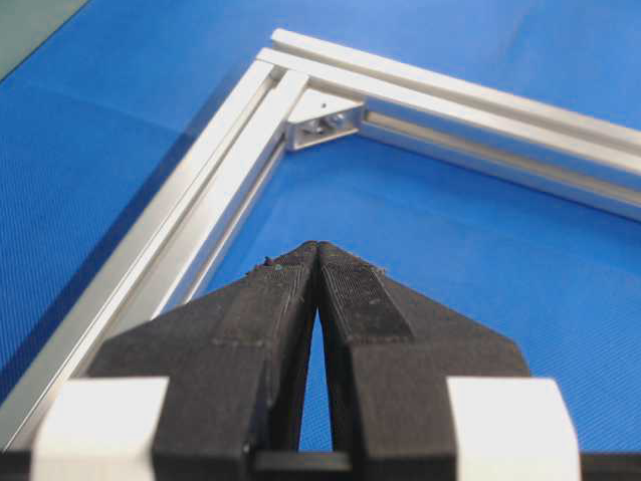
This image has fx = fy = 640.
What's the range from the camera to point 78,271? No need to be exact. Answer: 26 cm
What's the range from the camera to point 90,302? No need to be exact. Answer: 23 cm
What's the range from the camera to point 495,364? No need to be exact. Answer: 7 cm
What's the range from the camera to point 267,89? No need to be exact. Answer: 32 cm
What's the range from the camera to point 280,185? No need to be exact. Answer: 30 cm
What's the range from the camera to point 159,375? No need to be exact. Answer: 7 cm
